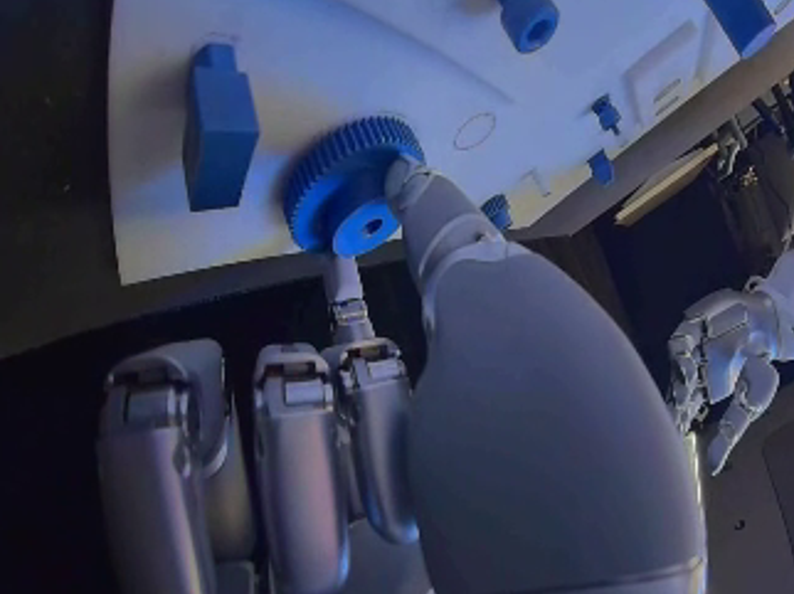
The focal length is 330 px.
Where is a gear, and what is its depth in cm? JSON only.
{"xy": [334, 200], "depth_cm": 12.0}
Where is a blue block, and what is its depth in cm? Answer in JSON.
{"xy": [223, 129], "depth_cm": 5.4}
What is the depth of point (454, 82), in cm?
11.5
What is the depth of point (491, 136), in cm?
16.5
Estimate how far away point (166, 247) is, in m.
0.102
